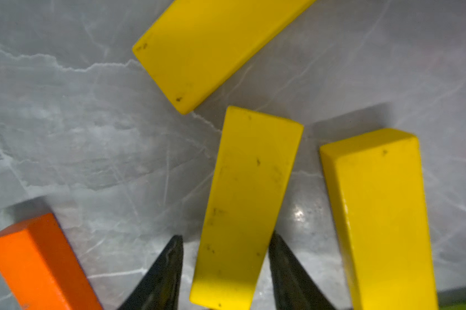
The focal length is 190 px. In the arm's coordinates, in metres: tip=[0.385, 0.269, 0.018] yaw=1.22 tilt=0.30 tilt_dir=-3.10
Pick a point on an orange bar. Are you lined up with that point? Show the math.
Orange bar: at (31, 252)
Spot straight below the gripper: (220, 245)
Offset right in the picture ≈ -0.094 m
Offset up in the picture ≈ -0.003 m
Picture right, in the arm's axes = (cos(yaw), sin(yaw)) = (cos(1.22), sin(1.22)) = (0.344, 0.939)
Picture up, in the arm's axes = (-sin(yaw), cos(yaw)) = (-0.939, 0.344)
Move = offset right · picture right + offset up · picture up = -0.094 · (0.344, 0.939) + (-0.003) · (-0.939, 0.344) = (-0.030, -0.089) m
Goal = tip + move = (0.385, 0.269) + (-0.030, -0.089) = (0.355, 0.180) m
Length of the move = √((-0.030)² + (-0.089)²) = 0.094 m
Lined up (within 0.02 m)? 0.094 ≥ 0.02, so no
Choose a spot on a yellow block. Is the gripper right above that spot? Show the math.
Yellow block: at (260, 138)
Spot straight below the gripper: (220, 245)
Offset right in the picture ≈ 0.017 m
Offset up in the picture ≈ 0.054 m
Picture right, in the arm's axes = (cos(yaw), sin(yaw)) = (cos(1.22), sin(1.22)) = (0.344, 0.939)
Picture up, in the arm's axes = (-sin(yaw), cos(yaw)) = (-0.939, 0.344)
Move = offset right · picture right + offset up · picture up = 0.017 · (0.344, 0.939) + 0.054 · (-0.939, 0.344) = (-0.045, 0.035) m
Goal = tip + move = (0.385, 0.269) + (-0.045, 0.035) = (0.340, 0.304) m
Length of the move = √((-0.045)² + 0.035²) = 0.057 m
Lined up (within 0.02 m)? 0.057 ≥ 0.02, so no
